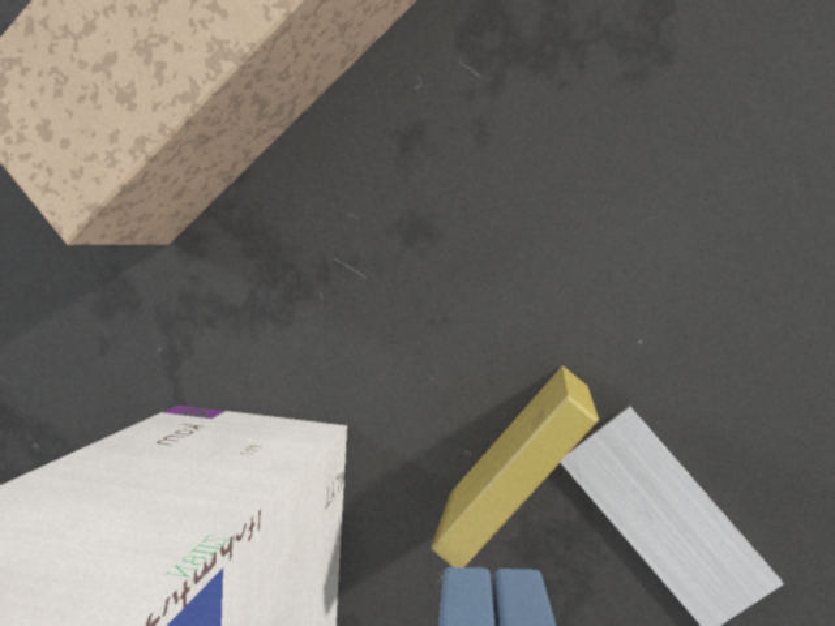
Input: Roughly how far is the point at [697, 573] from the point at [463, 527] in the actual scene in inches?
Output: 3.1
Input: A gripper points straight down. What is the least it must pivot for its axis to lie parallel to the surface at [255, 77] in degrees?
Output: 0
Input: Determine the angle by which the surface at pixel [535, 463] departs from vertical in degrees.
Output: 90
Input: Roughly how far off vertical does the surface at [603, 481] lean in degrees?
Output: 90
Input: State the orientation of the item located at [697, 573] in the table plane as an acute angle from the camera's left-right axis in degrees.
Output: 49
